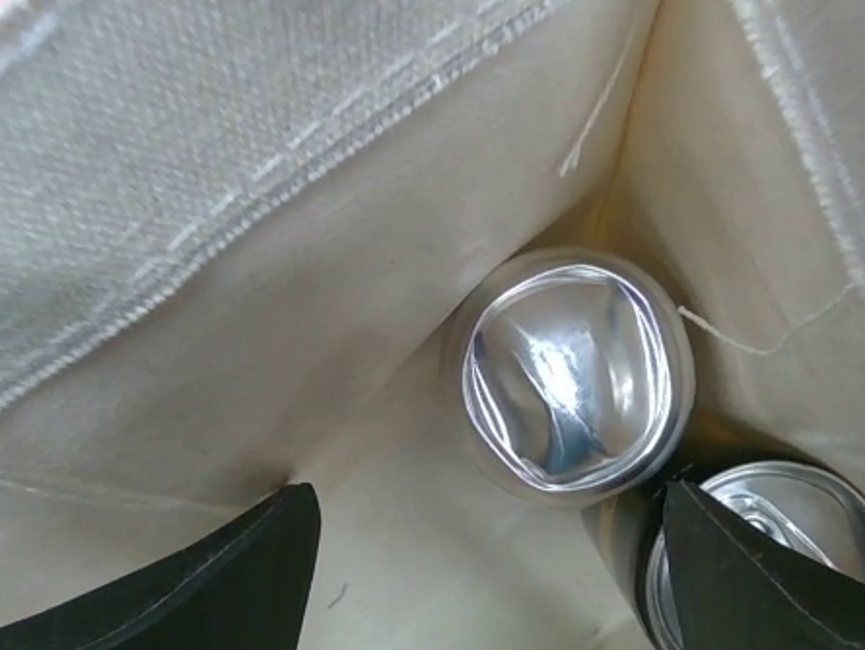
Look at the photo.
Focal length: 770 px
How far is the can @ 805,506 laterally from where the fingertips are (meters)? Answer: From here, 0.066 metres right.
